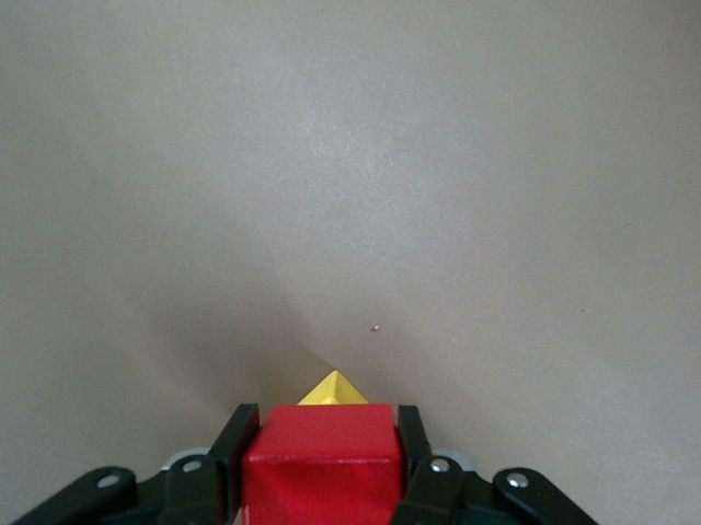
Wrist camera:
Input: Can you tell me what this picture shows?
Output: A black gripper has a red block between its fingers, with a yellow pointed piece just beyond it, over a plain greyish surface.
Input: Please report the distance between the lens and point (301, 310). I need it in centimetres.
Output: about 23.2 cm
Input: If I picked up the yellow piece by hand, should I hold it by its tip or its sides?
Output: Sides
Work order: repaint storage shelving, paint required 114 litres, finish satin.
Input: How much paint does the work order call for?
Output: The work order calls for 114 litres of paint.
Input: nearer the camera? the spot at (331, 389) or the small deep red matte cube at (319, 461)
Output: the small deep red matte cube
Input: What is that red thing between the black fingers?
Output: It is a red block with flat sides.
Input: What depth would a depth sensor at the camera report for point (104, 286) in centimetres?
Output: about 23.2 cm
